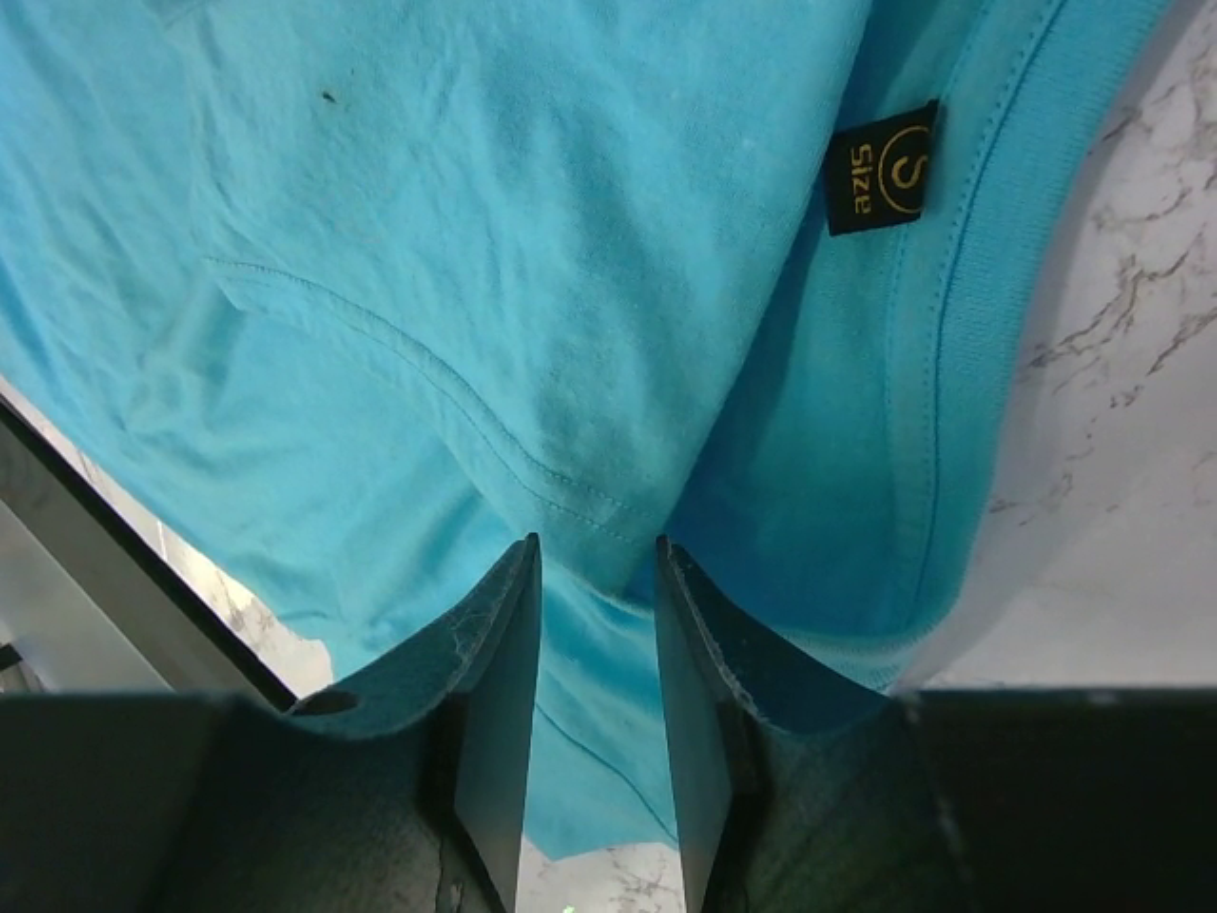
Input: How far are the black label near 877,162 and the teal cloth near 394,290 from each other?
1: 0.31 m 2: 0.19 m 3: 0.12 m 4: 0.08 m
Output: 3
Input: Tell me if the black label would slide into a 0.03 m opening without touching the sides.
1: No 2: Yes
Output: 2
